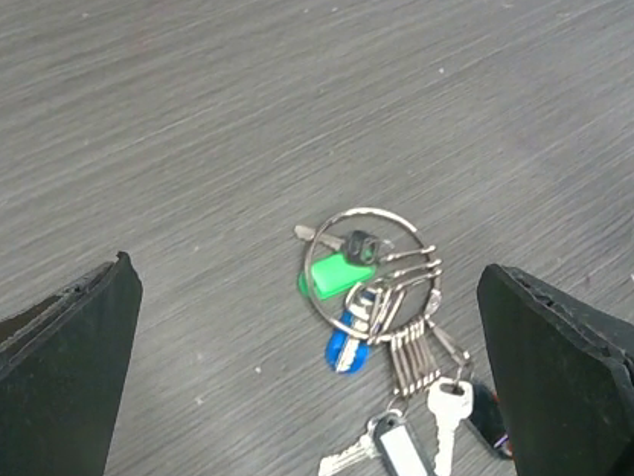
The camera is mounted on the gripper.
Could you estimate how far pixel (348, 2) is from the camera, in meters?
0.437 meters

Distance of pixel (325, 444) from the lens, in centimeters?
31.7 centimeters

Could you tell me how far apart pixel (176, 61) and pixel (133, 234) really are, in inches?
4.9 inches

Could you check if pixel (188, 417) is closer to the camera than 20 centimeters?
No

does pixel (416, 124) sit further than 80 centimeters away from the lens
No

